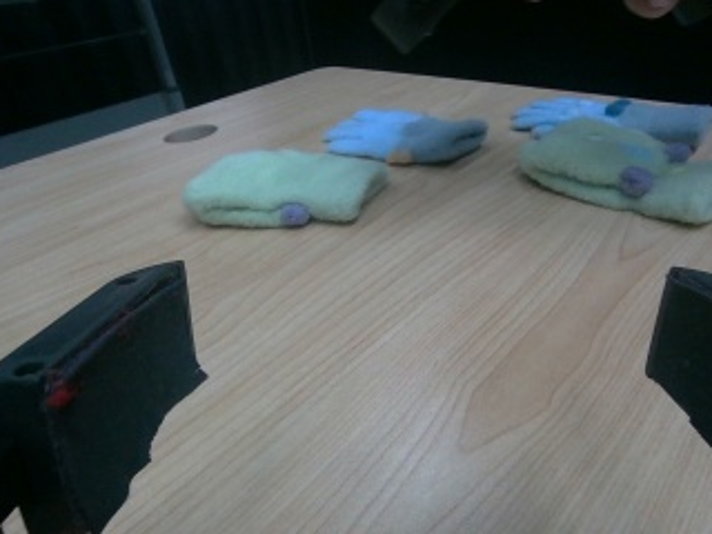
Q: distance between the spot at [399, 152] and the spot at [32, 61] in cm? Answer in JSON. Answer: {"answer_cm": 156.1}
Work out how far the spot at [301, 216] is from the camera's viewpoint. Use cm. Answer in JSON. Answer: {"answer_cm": 27.4}
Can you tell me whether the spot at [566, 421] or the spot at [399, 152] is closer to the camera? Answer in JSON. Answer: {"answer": "spot at [566, 421]"}
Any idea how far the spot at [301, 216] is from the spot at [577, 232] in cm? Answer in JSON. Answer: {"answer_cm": 14.7}
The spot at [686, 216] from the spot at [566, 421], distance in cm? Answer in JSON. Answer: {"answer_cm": 14.3}
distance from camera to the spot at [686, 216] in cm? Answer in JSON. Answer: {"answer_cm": 22.9}
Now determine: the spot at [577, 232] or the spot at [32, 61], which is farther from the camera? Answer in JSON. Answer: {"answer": "spot at [32, 61]"}
